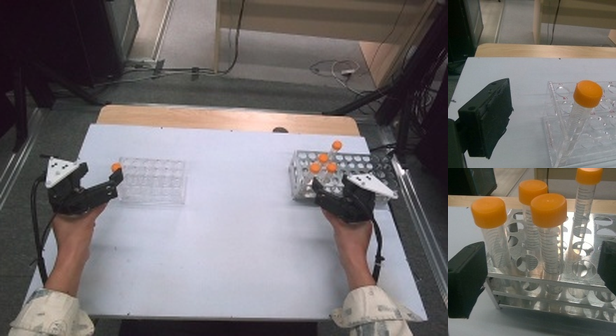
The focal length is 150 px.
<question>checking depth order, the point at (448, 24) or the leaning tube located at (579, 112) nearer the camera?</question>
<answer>The leaning tube located at (579, 112).</answer>
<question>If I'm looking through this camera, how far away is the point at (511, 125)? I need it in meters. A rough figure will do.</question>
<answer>0.22 metres.</answer>
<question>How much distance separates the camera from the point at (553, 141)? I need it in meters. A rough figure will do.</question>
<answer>0.19 metres.</answer>
